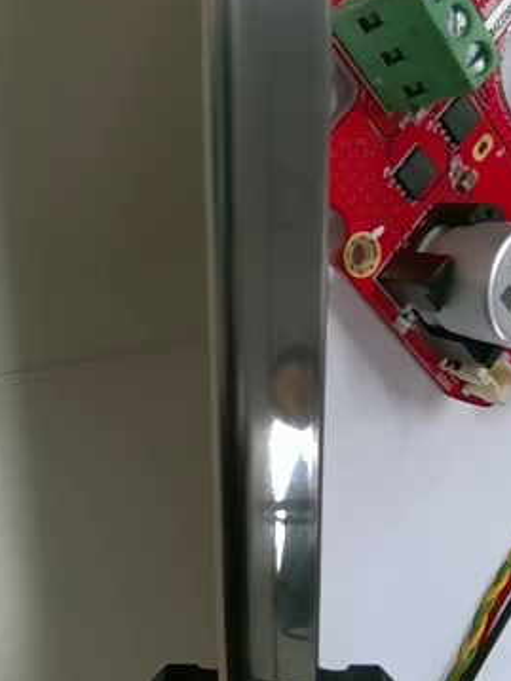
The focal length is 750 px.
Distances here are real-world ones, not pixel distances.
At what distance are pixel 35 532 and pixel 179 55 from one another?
8.1 centimetres

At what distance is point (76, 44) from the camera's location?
107 mm

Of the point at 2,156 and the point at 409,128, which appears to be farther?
the point at 409,128

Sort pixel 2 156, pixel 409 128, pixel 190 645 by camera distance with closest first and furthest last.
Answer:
pixel 2 156
pixel 409 128
pixel 190 645

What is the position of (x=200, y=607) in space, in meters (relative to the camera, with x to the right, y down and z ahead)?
(-0.011, 0.053, 0.149)

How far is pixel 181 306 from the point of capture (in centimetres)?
12.8

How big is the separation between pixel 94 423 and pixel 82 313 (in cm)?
1.9

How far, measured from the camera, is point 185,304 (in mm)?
128

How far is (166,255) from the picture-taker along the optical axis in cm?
12.4

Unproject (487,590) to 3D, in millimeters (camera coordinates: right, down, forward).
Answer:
(61, 66, 197)

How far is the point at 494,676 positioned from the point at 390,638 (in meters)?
0.050

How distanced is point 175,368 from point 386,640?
0.313 ft

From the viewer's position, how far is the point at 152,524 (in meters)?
0.138

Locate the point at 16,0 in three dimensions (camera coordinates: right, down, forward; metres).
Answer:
(-0.033, -0.046, 0.102)

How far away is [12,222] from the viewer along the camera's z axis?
110mm

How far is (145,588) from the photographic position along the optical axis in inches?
5.58

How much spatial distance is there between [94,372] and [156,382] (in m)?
0.011

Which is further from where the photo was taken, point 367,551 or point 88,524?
point 367,551

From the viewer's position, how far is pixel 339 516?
0.526ft

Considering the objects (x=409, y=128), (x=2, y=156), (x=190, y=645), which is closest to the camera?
(x=2, y=156)

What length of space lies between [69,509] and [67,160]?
58 mm

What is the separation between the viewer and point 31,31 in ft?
0.340

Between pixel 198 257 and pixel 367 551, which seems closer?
pixel 198 257
